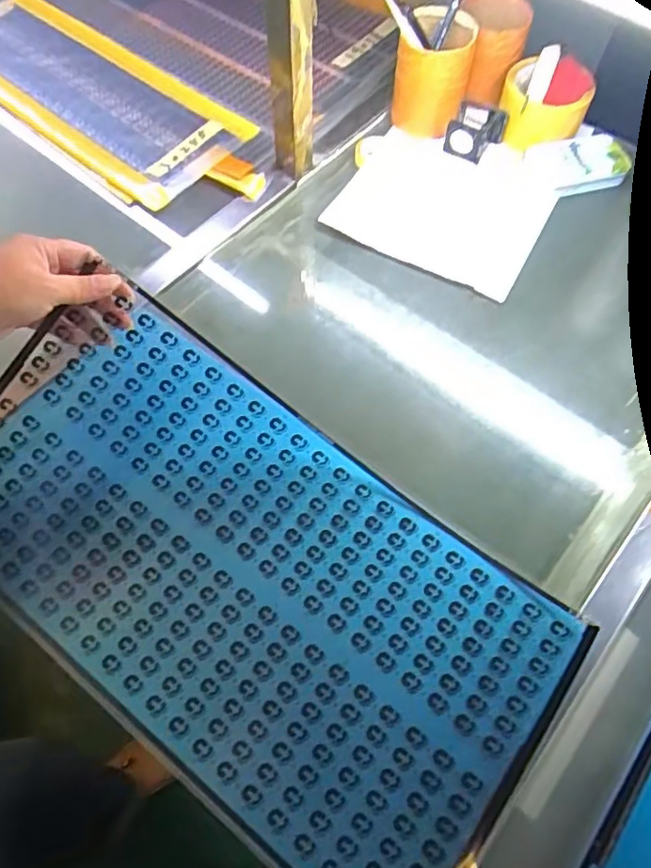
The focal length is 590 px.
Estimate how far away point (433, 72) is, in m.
0.635
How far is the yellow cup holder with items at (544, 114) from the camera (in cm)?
67.5
